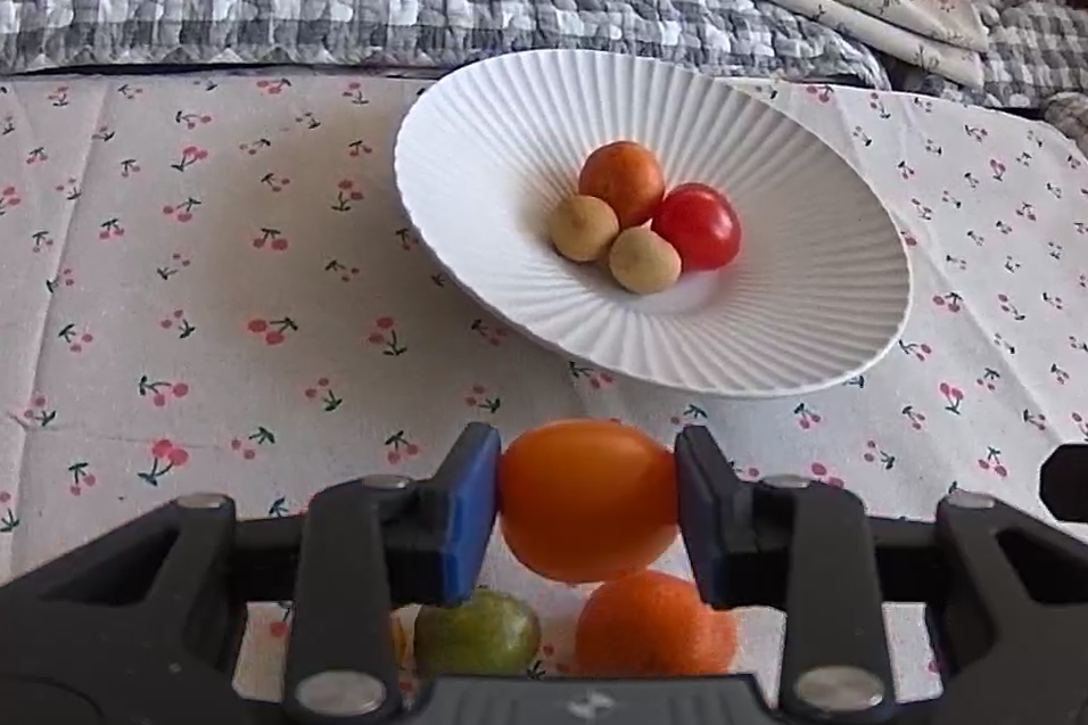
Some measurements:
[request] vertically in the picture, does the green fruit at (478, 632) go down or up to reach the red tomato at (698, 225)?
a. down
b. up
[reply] b. up
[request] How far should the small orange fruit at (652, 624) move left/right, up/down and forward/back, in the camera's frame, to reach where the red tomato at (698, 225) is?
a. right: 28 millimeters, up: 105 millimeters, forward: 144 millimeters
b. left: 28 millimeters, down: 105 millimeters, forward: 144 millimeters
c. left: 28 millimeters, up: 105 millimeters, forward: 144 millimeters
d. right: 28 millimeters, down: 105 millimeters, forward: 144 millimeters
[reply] a. right: 28 millimeters, up: 105 millimeters, forward: 144 millimeters
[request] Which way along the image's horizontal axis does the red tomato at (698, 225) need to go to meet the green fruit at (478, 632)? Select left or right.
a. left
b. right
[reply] a. left
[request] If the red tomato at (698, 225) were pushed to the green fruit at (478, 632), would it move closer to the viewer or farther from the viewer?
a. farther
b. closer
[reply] b. closer
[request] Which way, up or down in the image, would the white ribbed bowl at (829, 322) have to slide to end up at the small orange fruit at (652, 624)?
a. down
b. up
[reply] a. down
